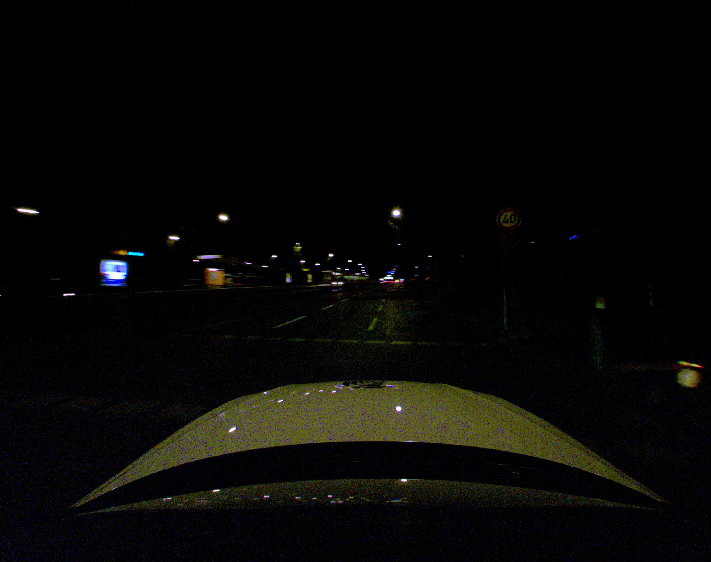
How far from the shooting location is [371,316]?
1190 centimetres

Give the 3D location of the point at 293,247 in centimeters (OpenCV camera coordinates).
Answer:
(-1656, -775, 6624)

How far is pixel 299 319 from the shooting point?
10.9 metres

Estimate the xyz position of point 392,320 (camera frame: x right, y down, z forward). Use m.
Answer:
(1.33, 1.65, 10.89)

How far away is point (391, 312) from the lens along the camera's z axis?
1323cm

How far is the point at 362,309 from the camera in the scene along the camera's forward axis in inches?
575

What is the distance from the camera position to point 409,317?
11.6 m

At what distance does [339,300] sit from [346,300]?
4.28 ft

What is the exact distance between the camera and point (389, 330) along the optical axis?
27.9 feet

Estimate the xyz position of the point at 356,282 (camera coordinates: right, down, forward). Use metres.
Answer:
(-1.16, 0.92, 74.18)

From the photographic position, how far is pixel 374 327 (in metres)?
8.88

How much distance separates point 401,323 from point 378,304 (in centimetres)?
857

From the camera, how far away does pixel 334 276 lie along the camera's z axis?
60.2 m

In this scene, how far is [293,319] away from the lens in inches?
430
